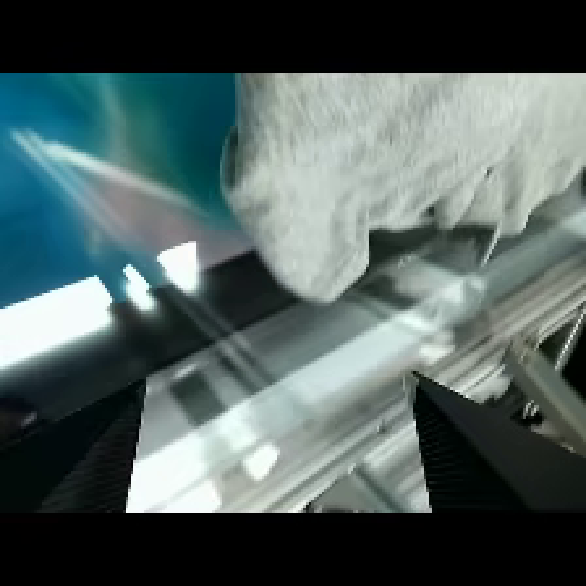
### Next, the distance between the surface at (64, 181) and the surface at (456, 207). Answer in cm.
Around 20.5 centimetres.

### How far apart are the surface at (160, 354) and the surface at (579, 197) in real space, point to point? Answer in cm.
About 35.2 centimetres, straight-line.

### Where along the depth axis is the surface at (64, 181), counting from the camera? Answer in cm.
Estimated at 18.8 centimetres.

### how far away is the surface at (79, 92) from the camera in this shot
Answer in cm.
It's about 17.5 centimetres away.

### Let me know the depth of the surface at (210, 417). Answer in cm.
About 30.4 centimetres.

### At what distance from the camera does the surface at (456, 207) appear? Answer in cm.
Depth: 32.1 centimetres.

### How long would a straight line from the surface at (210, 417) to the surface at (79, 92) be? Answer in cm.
About 17.4 centimetres, straight-line.

